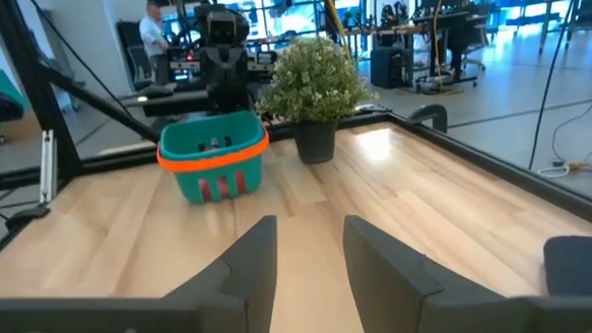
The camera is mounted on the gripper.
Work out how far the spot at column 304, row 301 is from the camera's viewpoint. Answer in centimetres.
31.0
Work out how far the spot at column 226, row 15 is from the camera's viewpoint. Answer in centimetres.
54.7
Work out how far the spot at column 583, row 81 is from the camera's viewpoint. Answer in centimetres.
396.2
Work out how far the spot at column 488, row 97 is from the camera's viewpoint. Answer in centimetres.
406.7
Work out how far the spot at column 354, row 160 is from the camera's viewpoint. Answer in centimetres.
60.6
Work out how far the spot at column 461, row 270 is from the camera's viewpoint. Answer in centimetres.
32.7
